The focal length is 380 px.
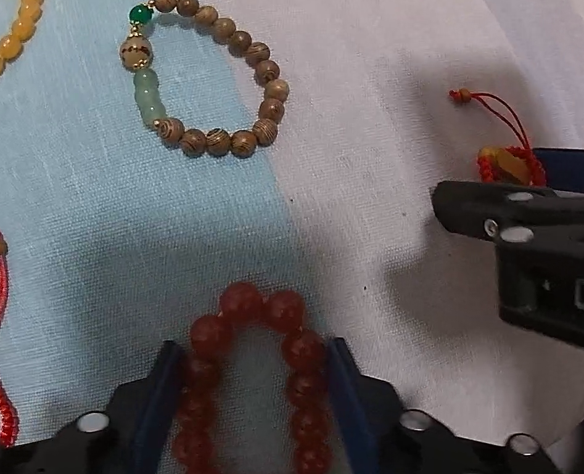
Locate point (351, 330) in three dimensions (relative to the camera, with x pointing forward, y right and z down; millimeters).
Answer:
(102, 17, 25)

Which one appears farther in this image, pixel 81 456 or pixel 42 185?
pixel 42 185

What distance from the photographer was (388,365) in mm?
103

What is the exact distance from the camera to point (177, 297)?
92 mm

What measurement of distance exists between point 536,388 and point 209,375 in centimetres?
12.1

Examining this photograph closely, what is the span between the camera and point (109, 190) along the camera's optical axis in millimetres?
92

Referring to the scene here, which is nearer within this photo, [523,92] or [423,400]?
[423,400]

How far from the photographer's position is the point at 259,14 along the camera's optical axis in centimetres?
11.0

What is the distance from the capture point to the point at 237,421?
9.2 centimetres

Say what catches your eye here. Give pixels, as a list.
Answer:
- dark red round-bead bracelet [254,412]

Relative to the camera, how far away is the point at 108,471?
2.25 inches

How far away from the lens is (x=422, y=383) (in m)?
0.10

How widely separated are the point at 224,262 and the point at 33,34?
0.10m

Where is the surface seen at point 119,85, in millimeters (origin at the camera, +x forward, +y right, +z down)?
(96, -48, -45)

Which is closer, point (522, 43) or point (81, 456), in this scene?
point (81, 456)

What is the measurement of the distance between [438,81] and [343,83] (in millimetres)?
38

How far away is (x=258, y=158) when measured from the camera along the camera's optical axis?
0.334 ft

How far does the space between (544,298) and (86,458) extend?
0.334 ft
